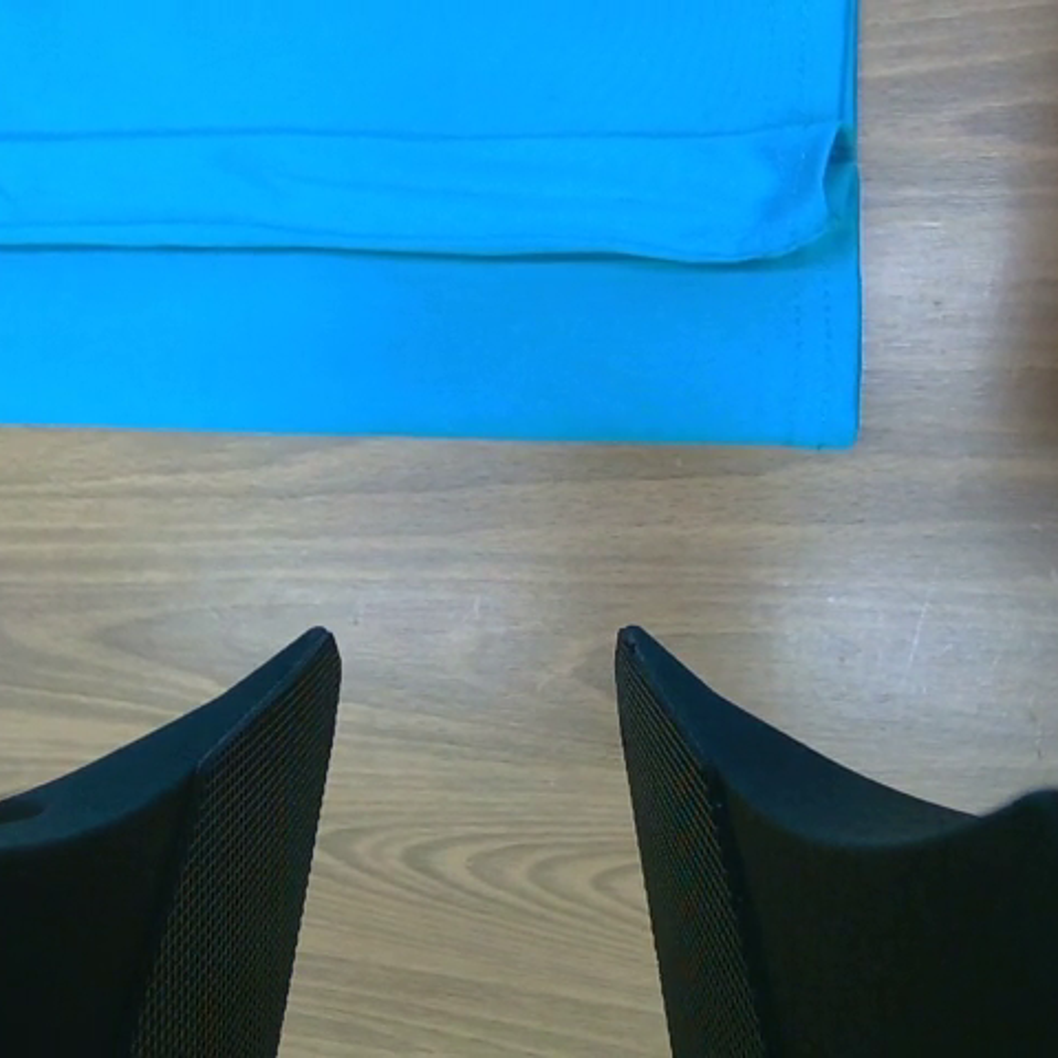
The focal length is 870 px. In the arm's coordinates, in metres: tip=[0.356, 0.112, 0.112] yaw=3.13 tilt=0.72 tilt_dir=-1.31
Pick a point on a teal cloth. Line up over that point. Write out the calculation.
Teal cloth: pixel (523, 219)
Spot straight below the gripper: (564, 541)
Error right in the image ≈ -0.009 m
Error up in the image ≈ 0.085 m
Image right, in the arm's axes = (cos(yaw), sin(yaw)) = (cos(3.13), sin(3.13)) = (-1.000, 0.012)
Image up, in the arm's axes = (-sin(yaw), cos(yaw)) = (-0.012, -1.000)
Move = error right · image right + error up · image up = -0.009 · (-1.000, 0.012) + 0.085 · (-0.012, -1.000) = (0.008, -0.085) m
Target = tip + move = (0.356, 0.112) + (0.008, -0.085) = (0.364, 0.027) m
Distance to move = √(0.008² + (-0.085)²) = 0.085 m
Lined up before moving (within 0.02 m)? 0.085 ≥ 0.02, so no
